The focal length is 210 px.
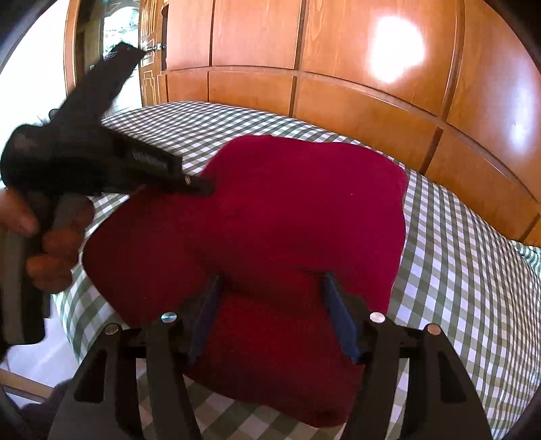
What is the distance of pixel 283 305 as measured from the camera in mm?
111

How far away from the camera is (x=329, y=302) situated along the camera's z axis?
103 mm

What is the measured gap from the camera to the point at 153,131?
0.48 meters

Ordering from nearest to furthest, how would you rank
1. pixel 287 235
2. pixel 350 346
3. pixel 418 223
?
pixel 350 346
pixel 287 235
pixel 418 223

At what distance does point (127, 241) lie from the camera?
0.12 m

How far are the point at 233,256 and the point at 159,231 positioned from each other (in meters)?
0.06

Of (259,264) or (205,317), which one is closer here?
(205,317)

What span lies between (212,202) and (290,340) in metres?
0.11

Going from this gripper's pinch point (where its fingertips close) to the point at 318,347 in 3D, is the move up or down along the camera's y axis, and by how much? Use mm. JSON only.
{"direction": "down", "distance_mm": 30}

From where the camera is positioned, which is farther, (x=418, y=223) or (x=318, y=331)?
(x=418, y=223)

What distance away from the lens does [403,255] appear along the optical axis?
21.3 cm

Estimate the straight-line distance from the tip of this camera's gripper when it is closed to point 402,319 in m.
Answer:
0.15

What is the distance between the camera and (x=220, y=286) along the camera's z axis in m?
0.11

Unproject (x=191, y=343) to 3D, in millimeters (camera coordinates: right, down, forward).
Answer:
(-27, 42, 61)

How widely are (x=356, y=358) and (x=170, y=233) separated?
0.14 meters

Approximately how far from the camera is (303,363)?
0.292ft

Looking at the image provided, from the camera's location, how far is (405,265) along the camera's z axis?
0.665 ft

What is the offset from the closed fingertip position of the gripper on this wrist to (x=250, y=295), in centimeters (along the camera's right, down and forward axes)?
(-1.1, 0.5, -1.5)

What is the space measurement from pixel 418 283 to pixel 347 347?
0.19 metres

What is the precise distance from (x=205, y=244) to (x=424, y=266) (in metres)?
0.25

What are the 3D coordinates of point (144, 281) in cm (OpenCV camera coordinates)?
(-7.9, 3.6, 11.1)

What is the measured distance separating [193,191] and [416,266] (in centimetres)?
26.1

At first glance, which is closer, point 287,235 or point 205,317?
point 205,317

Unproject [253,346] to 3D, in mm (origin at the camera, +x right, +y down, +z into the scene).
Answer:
(-8, 65, 95)

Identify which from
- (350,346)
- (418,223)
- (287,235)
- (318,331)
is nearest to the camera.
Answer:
(350,346)

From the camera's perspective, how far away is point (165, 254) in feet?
0.41

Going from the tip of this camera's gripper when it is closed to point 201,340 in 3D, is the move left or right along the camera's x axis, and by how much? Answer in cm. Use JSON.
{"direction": "left", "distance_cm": 2.8}
